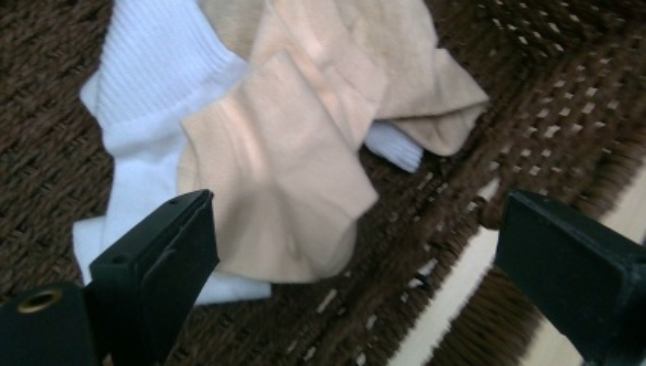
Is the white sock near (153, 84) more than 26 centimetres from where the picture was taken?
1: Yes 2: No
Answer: 2
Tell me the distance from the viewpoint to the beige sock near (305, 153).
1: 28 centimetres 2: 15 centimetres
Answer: 2
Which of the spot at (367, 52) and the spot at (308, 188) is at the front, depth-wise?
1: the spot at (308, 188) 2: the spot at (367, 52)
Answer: 1
